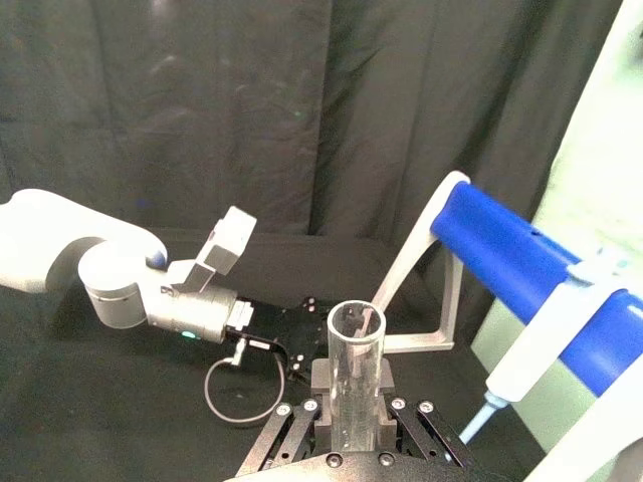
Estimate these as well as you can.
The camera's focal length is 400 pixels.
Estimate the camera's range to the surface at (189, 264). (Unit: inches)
Approximately 14.7 in.
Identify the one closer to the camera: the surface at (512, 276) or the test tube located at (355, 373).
The test tube located at (355, 373), I think.
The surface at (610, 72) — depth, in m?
Looks like 0.715 m.
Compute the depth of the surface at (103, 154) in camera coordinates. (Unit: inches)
It's 29.0 in away.
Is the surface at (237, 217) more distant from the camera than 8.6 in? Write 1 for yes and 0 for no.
1
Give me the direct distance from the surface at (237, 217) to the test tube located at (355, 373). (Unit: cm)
My estimate is 19.8 cm.
